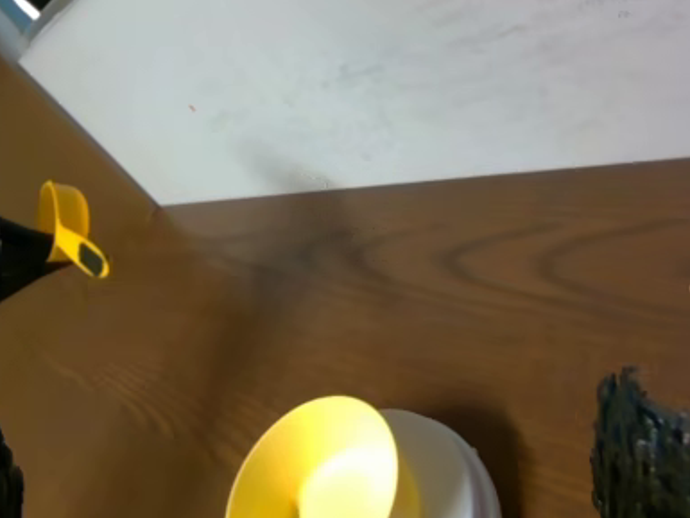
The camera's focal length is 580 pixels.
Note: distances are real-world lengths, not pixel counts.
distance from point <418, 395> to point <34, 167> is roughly 792 millimetres
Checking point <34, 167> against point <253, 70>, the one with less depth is point <253, 70>.
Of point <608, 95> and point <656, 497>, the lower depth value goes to point <656, 497>.
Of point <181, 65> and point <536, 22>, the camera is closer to point <536, 22>.
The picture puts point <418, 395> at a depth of 441 millimetres.
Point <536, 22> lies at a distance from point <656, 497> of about 414 millimetres.
